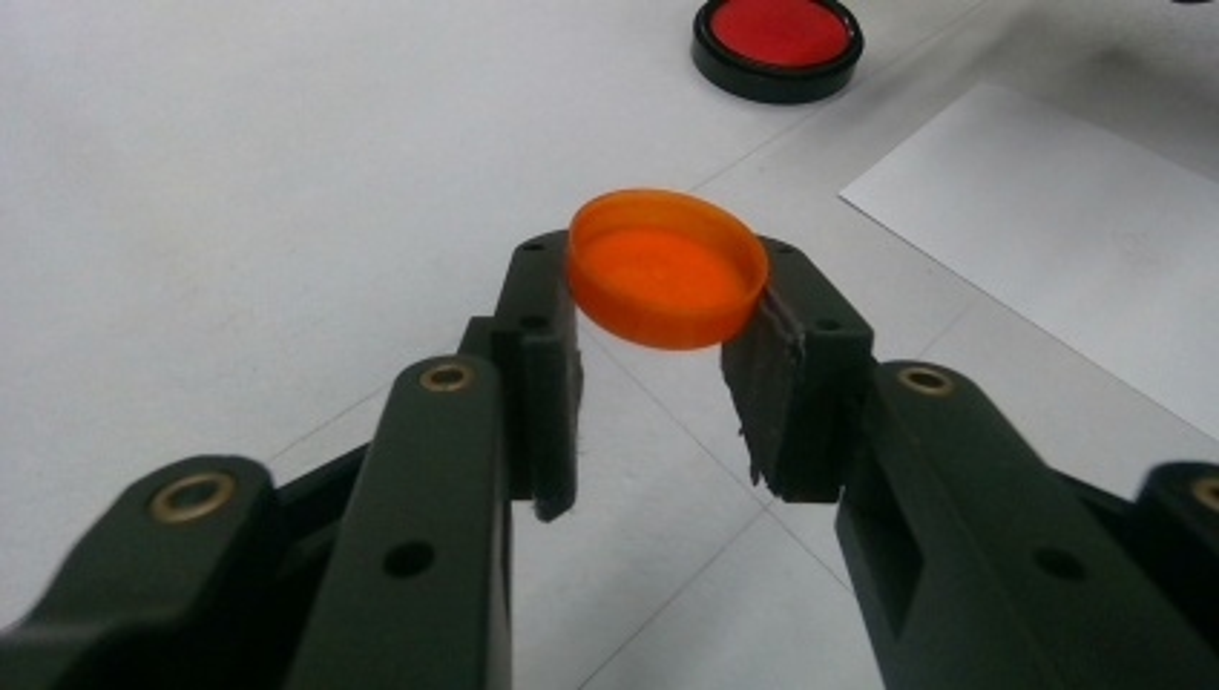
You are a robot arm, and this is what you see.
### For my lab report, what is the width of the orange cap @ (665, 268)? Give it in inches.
1.3

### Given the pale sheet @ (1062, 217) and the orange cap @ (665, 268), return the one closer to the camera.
orange cap

